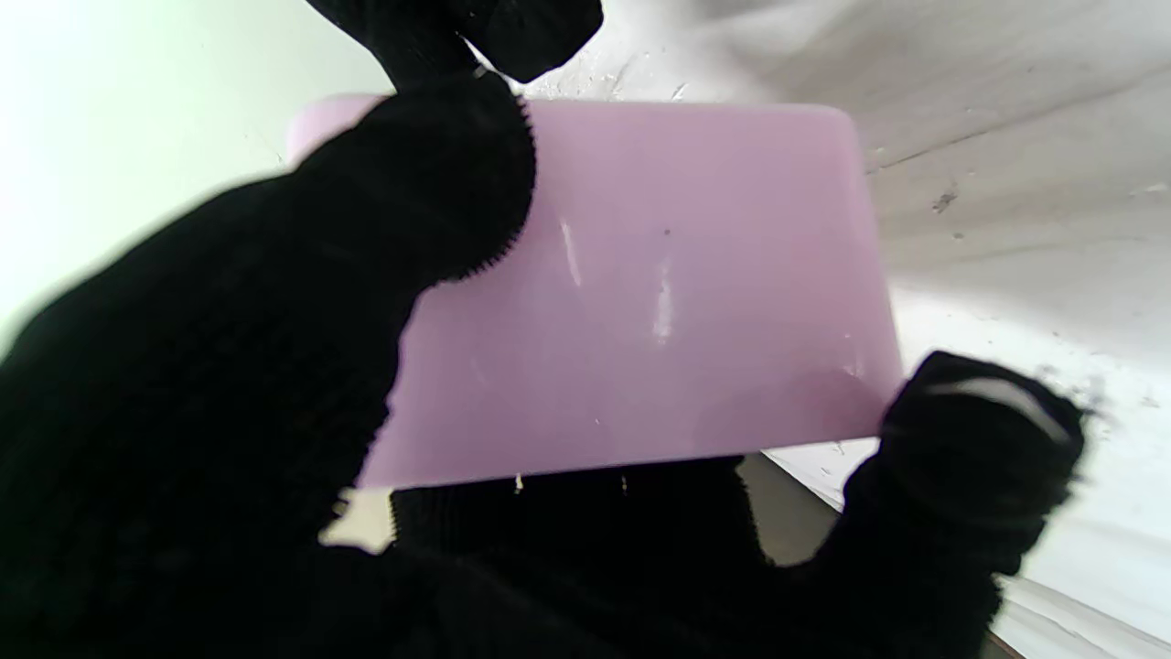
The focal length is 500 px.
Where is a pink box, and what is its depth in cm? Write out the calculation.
Pixel: (659, 302)
Opposite edges: (596, 102), (634, 464)
Apparent size = sqrt((634 - 596)**2 + (464 - 102)**2) = 364 px
True size ~ 7.5 cm
Distance from the camera = focal length * true size / apparent size = 500 * 7.5 / 364 = 10.3 cm
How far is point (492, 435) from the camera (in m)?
0.096
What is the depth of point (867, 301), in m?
0.106
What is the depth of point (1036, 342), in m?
0.164
